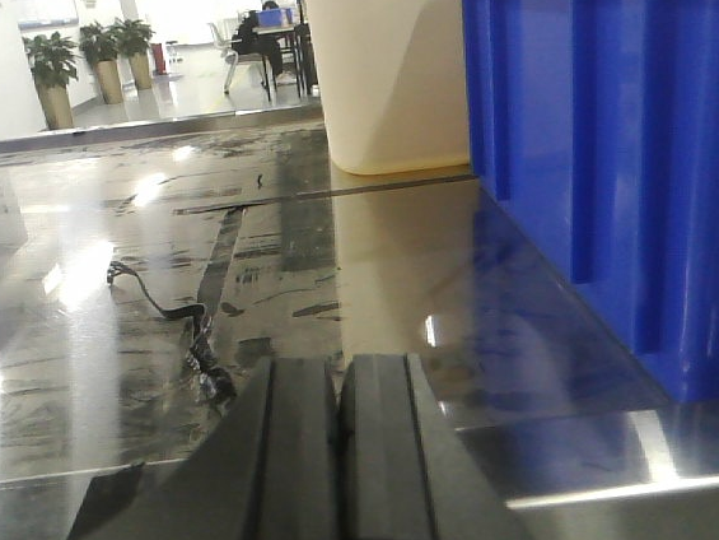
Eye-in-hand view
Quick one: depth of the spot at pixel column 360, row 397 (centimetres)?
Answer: The camera is 9.8 cm from the spot at pixel column 360, row 397.
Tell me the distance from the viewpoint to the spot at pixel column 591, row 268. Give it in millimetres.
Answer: Its depth is about 304 mm.
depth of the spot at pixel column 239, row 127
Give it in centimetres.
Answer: The depth is 86.6 cm.
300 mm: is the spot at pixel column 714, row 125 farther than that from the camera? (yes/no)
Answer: No.
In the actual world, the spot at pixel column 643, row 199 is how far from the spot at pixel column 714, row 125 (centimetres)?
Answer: Around 3.9 cm.
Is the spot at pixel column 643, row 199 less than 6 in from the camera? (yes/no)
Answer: No.
